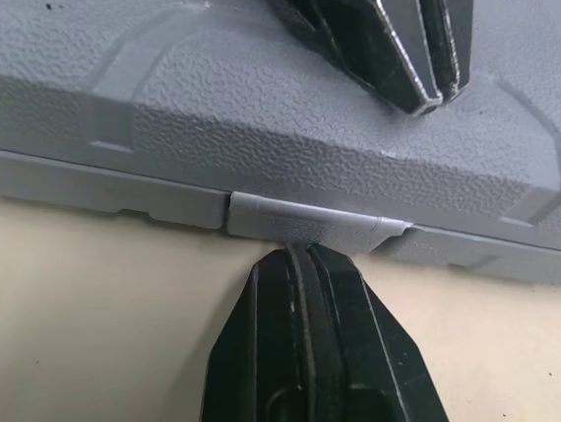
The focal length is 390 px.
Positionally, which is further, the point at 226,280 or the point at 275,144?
the point at 226,280

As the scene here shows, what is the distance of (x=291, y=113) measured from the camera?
2.73 inches

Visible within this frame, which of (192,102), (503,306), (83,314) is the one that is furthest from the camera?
(503,306)

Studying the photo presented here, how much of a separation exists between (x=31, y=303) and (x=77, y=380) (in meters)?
0.021

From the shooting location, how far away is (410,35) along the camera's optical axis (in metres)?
0.065

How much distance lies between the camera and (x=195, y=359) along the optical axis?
88mm

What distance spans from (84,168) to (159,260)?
0.030 metres

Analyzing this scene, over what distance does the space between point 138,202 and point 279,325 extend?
1.63 inches

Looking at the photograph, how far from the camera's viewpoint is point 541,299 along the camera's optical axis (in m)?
0.116

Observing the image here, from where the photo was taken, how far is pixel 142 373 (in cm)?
8.5

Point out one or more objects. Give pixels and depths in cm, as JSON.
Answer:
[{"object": "latch", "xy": [306, 225], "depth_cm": 8.6}]

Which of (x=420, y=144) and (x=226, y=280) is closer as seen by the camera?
(x=420, y=144)

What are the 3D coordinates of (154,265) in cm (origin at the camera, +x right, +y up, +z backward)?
(-3.2, -1.4, -9.7)

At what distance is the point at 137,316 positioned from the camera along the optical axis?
90 millimetres

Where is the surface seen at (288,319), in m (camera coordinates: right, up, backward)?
(0.001, -0.018, -0.065)

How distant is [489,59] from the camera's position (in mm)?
90

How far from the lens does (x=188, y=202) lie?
82 millimetres

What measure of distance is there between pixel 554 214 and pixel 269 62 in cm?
6.6
